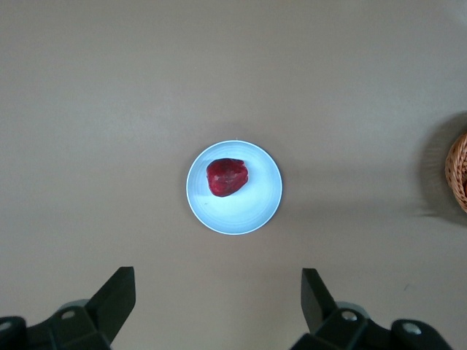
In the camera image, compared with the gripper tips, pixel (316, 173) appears higher.
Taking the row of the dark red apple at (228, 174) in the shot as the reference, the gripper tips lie below it.
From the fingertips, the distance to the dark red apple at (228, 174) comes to 378 millimeters.
